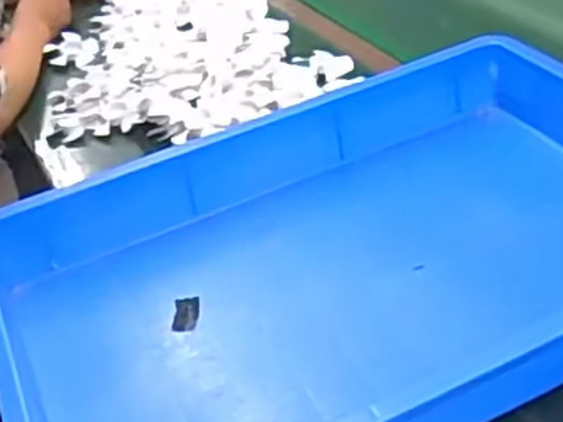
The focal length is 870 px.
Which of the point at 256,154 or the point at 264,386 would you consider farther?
the point at 256,154

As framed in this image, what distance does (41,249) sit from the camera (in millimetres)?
762

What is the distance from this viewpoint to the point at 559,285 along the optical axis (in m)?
0.62

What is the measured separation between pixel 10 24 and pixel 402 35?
1.700 feet

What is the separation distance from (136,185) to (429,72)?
0.30 m

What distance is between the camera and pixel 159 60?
1.04 metres

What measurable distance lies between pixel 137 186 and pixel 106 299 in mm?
113

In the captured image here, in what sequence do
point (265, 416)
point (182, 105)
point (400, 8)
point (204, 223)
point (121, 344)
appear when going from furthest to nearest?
point (400, 8), point (182, 105), point (204, 223), point (121, 344), point (265, 416)

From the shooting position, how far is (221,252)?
76.4 centimetres

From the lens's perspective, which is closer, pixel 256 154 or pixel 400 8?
pixel 256 154

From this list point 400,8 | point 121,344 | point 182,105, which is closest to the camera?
point 121,344

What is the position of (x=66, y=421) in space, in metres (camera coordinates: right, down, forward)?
(-0.156, 0.152, 0.641)

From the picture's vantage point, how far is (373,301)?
69.5 cm

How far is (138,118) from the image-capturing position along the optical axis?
962 mm

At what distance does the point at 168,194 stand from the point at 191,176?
0.03 metres

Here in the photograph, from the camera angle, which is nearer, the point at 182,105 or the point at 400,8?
the point at 182,105

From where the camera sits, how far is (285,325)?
69.7 centimetres

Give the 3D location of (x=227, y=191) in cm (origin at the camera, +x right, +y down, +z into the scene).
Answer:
(-5.1, -1.9, 82.4)

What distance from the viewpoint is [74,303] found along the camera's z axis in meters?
0.73

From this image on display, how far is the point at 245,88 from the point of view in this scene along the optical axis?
951 mm

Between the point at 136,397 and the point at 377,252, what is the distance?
0.23 meters

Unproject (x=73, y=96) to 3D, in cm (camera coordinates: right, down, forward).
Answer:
(-24.2, -13.3, 100.3)

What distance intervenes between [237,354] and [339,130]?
26.0 cm
